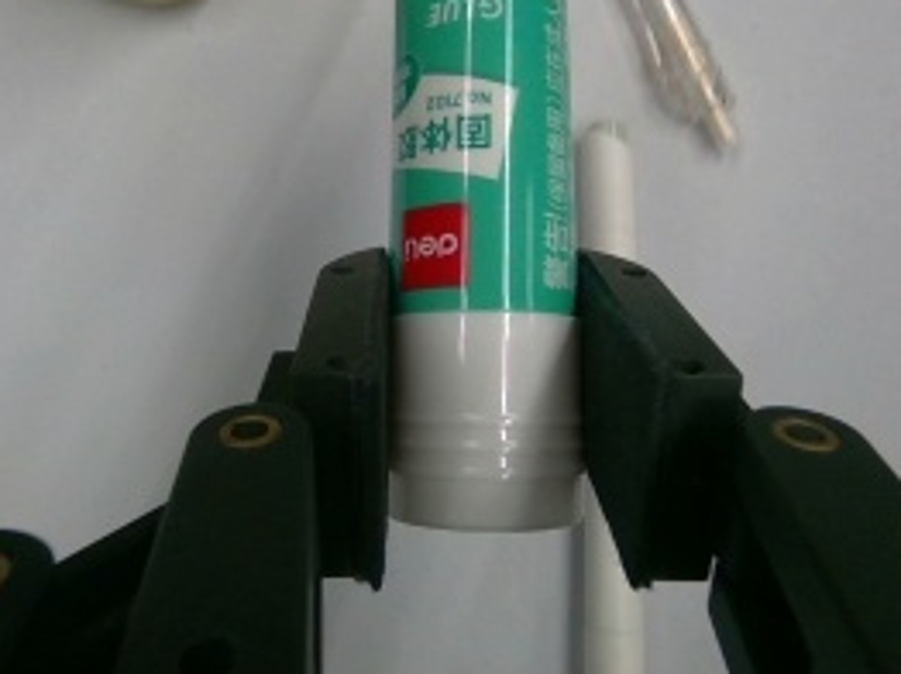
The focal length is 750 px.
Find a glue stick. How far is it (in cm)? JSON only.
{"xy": [483, 435], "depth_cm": 7.9}
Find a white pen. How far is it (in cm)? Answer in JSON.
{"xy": [696, 101], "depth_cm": 19.6}
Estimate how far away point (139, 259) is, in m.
0.203
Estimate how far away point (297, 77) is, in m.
0.214
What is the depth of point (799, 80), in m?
0.203
